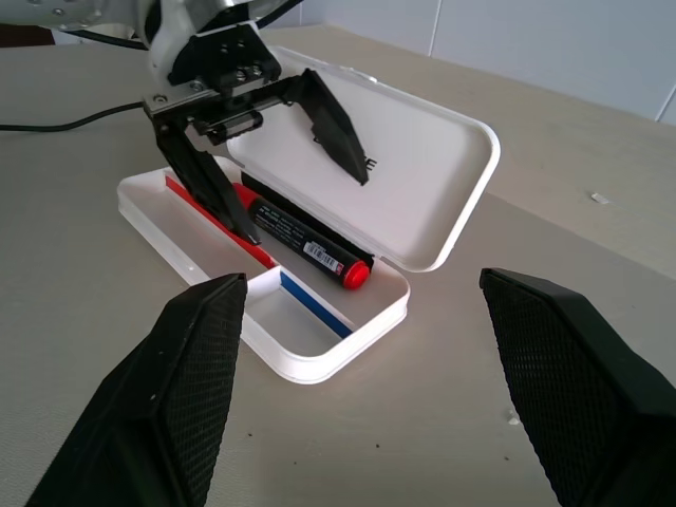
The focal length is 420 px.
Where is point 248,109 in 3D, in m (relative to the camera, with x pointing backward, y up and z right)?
(-0.244, 0.084, -0.049)

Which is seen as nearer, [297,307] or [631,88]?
[297,307]

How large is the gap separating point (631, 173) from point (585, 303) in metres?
0.414

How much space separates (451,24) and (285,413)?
0.662 metres

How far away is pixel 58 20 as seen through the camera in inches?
9.63

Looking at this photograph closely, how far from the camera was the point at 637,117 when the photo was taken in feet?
1.725

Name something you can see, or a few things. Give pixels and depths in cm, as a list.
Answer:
- red marker [308, 249]: 26.0 cm

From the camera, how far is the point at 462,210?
214 millimetres

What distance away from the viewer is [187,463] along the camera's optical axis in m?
0.065

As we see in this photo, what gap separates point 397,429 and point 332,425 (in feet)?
0.096

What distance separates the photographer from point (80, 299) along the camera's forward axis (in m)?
0.230

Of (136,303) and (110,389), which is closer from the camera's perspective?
(110,389)

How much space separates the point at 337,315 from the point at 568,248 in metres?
0.190

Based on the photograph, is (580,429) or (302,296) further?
(302,296)

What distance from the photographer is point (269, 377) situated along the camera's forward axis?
20.2 cm

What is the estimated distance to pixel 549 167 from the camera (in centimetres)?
39.9

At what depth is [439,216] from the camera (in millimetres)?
223

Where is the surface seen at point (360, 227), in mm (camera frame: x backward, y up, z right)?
(-261, 16, 18)
